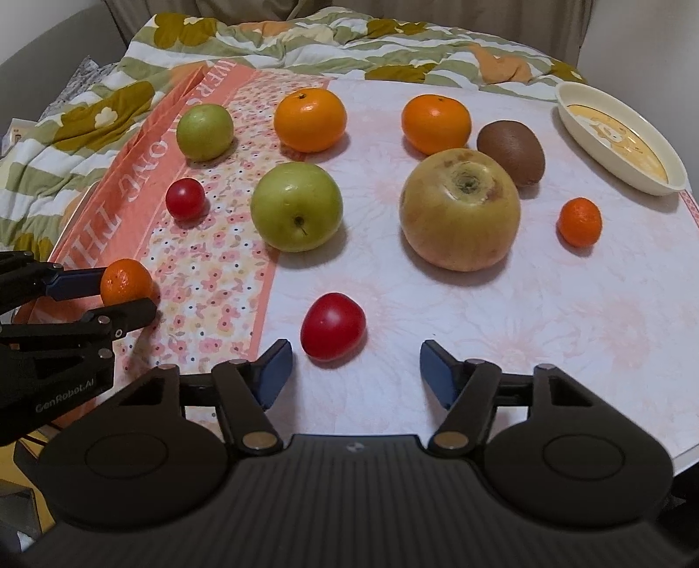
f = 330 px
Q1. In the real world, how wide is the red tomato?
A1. 32 millimeters

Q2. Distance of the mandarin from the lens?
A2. 161 millimeters

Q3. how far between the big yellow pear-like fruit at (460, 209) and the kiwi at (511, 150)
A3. 104 millimeters

